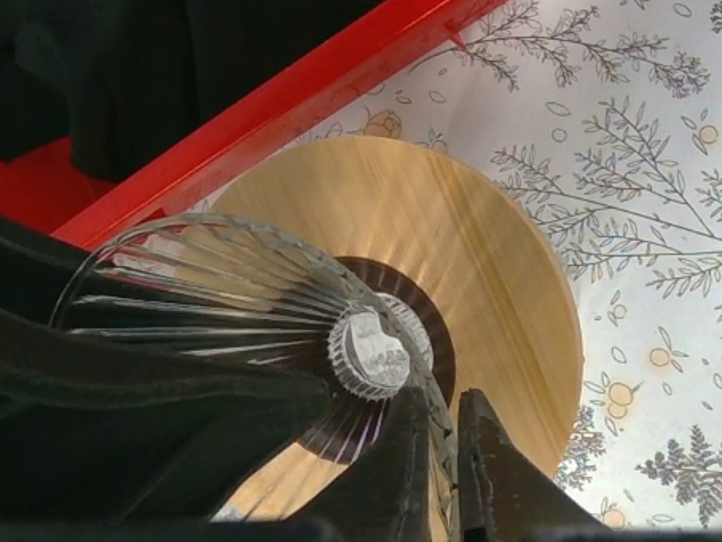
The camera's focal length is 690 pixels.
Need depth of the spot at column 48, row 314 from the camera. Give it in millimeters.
Estimated at 147 millimeters.

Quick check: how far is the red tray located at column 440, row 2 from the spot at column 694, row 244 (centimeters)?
Somewhere around 14 centimeters.

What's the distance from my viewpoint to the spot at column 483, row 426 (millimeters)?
It's about 111 millimeters away.

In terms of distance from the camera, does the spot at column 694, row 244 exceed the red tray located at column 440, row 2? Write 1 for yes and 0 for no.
1

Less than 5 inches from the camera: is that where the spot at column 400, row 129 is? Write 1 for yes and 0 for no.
0

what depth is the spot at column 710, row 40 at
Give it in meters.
That's 0.27 meters.

